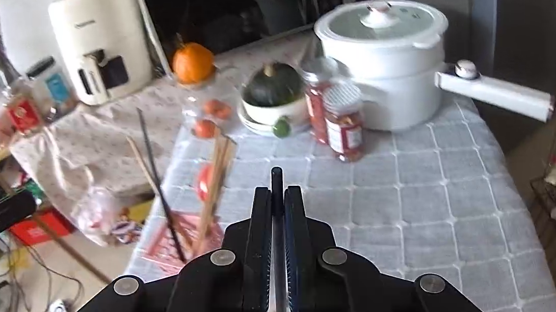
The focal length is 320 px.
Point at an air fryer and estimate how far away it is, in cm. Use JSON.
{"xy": [99, 53], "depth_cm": 63.9}
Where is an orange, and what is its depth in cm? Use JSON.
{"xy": [192, 62], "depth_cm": 55.9}
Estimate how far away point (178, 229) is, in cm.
35.5
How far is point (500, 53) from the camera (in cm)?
53.6
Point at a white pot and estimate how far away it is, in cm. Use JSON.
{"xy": [385, 58], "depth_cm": 44.5}
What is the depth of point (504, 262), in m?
0.282
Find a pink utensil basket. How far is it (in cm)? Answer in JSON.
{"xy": [180, 240], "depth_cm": 35.6}
